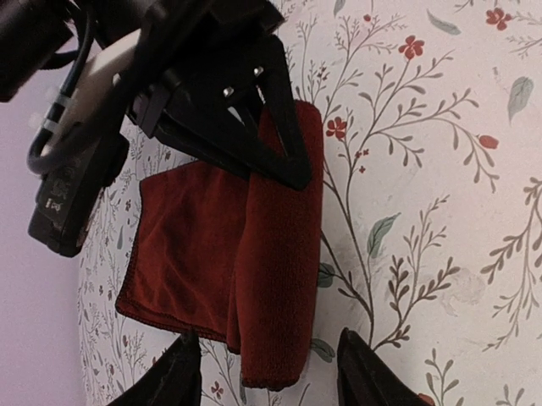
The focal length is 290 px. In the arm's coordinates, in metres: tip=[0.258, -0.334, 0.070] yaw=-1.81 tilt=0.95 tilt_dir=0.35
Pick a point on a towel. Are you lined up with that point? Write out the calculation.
Towel: pixel (224, 260)
Going straight down, the gripper lands at: (345, 321)
Gap right in the picture ≈ -0.084 m
Gap up in the picture ≈ 0.038 m
Picture right, in the arm's axes = (cos(yaw), sin(yaw)) = (cos(-1.81), sin(-1.81)) = (-0.237, -0.972)
Picture up, in the arm's axes = (-sin(yaw), cos(yaw)) = (0.972, -0.237)
Move = gap right × picture right + gap up × picture up = -0.084 × (-0.237, -0.972) + 0.038 × (0.972, -0.237) = (0.057, 0.073) m
Goal = tip + move = (0.258, -0.334) + (0.057, 0.073) = (0.315, -0.261) m
Distance to move = √(0.057² + 0.073²) = 0.093 m
Lined up (within 0.02 m)? 0.093 ≥ 0.02, so no
